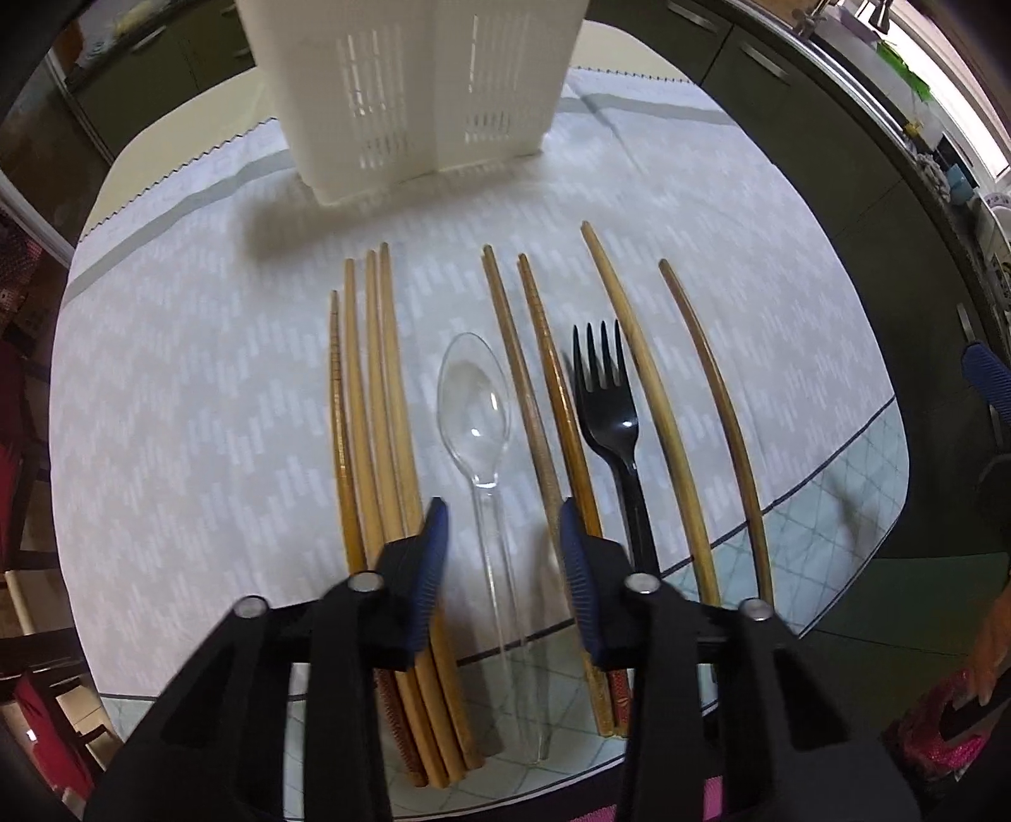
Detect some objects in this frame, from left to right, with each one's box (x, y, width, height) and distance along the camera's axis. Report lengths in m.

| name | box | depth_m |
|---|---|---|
| wooden chopstick | [329, 260, 99, 527] | 0.142 |
| wooden chopstick | [379, 243, 104, 527] | 0.143 |
| clear plastic spoon | [437, 333, 107, 430] | 0.154 |
| wooden chopstick | [518, 254, 113, 482] | 0.130 |
| black plastic fork | [573, 320, 87, 256] | 0.157 |
| wooden chopstick | [581, 221, 140, 385] | 0.156 |

